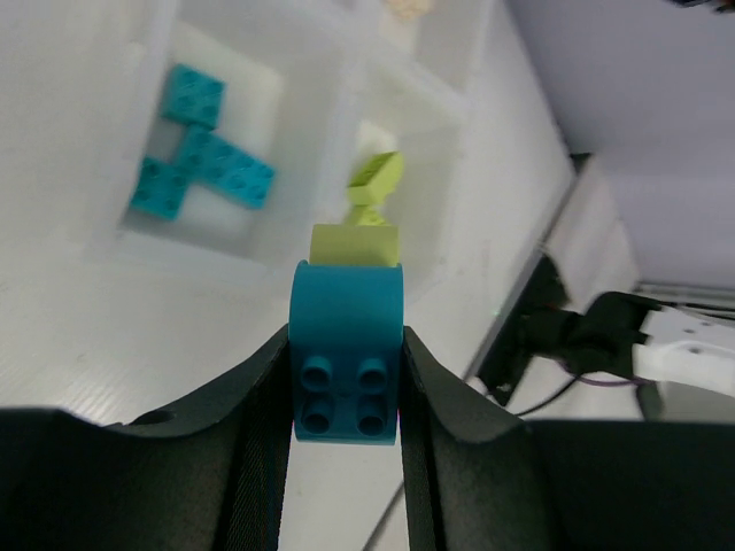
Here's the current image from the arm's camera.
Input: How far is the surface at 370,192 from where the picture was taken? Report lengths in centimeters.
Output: 36.6 cm
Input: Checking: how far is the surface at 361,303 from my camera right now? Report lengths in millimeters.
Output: 121 mm
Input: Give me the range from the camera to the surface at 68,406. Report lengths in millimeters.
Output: 273 mm
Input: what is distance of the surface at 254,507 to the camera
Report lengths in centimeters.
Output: 8.4 cm
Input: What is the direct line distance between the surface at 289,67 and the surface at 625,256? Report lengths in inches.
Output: 26.2 in
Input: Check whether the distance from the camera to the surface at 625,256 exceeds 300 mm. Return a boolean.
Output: true
